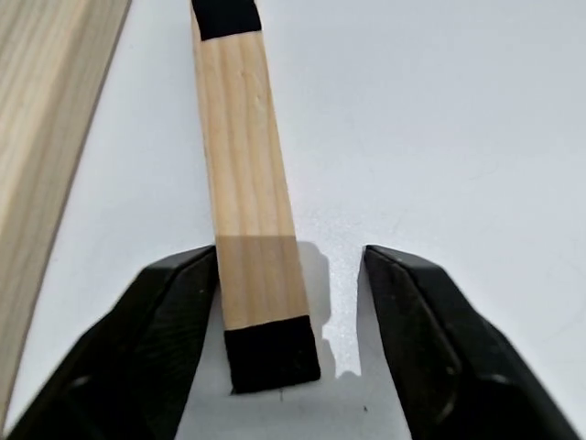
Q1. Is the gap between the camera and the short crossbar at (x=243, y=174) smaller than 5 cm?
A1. No

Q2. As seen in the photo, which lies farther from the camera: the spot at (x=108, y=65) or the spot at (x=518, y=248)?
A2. The spot at (x=108, y=65)

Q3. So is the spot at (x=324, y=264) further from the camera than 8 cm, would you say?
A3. Yes

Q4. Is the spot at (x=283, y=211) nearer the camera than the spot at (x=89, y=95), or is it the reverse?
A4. The spot at (x=283, y=211)

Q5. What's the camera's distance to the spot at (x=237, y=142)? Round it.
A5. 10 cm

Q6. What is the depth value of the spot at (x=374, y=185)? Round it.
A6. 11 cm

